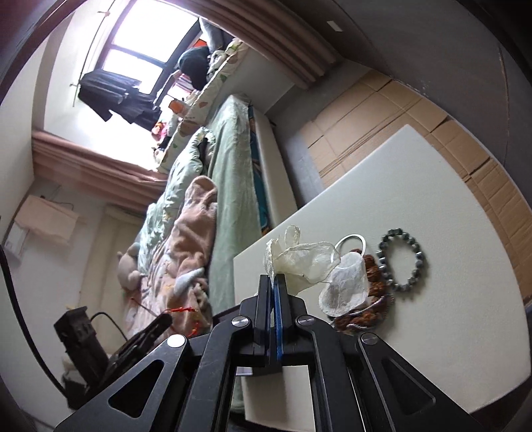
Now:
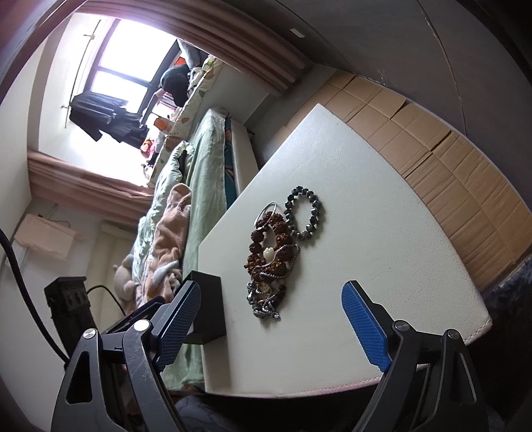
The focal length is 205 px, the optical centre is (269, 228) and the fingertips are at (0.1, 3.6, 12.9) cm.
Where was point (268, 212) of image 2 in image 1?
[355, 250]
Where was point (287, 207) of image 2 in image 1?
[381, 249]
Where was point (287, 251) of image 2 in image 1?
[384, 302]
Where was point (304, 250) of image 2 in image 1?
[401, 303]
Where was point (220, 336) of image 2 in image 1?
[274, 372]
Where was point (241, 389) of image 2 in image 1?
[303, 427]
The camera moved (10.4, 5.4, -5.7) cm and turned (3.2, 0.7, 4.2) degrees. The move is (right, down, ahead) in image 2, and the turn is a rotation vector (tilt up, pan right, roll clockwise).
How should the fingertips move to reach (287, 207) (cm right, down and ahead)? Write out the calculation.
In image 1: (381, 249)
Lens distortion: too large to triangulate
Depth ≈ 26.7 cm
Right of the camera = (x − centre x) × depth / focal length = (287 − 269) × 26.7 / 205 = 2.3 cm
Down from the camera = (y − centre y) × depth / focal length = (207 − 228) × 26.7 / 205 = -2.7 cm
From the fingertips = (right, down, depth) − fingertips = (2.3, -2.7, 26.7) − (0.1, 3.6, 12.9) = (2.2, -6.3, 13.8) cm
Is that point where the fingertips would close? no
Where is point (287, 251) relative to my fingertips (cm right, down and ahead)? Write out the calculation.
In image 1: (384, 302)
Lens distortion: too large to triangulate
Depth ≈ 23.5 cm
Right of the camera = (x − centre x) × depth / focal length = (287 − 269) × 23.5 / 205 = 2.1 cm
Down from the camera = (y − centre y) × depth / focal length = (251 − 228) × 23.5 / 205 = 2.6 cm
From the fingertips = (right, down, depth) − fingertips = (2.1, 2.6, 23.5) − (0.1, 3.6, 12.9) = (2.0, -1.0, 10.6) cm
Is that point where the fingertips would close? no
